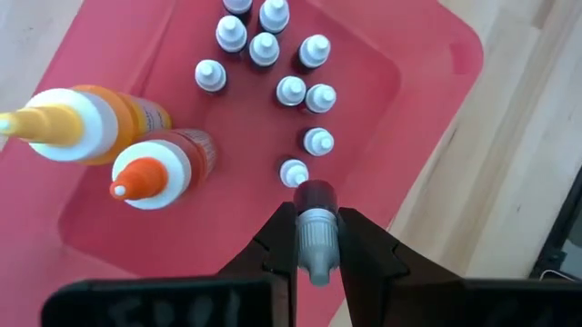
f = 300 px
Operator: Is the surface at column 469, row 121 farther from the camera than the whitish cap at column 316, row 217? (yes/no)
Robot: Yes.
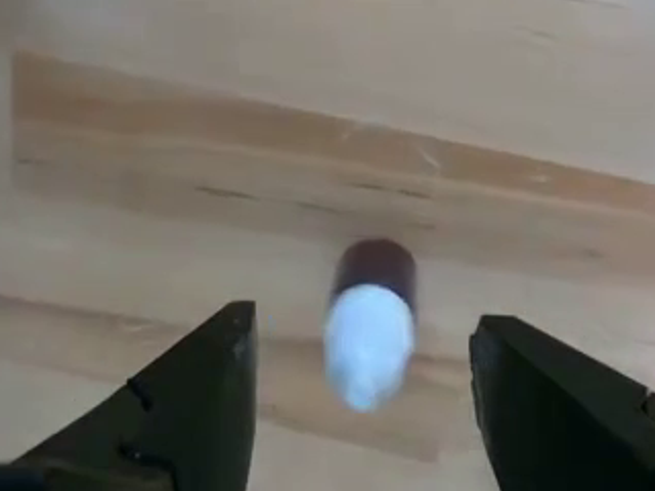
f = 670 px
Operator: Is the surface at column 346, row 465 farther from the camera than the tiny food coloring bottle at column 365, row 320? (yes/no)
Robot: Yes.
